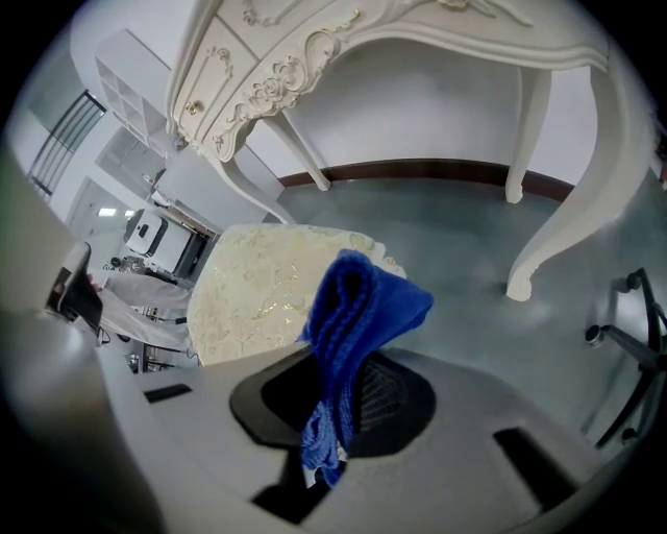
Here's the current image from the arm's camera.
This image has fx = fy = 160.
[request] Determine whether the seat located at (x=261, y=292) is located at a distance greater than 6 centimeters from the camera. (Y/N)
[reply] Y
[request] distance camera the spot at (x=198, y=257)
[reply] 178.7 centimeters
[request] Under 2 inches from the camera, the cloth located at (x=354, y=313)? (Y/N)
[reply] N
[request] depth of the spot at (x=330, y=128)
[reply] 61.7 centimeters
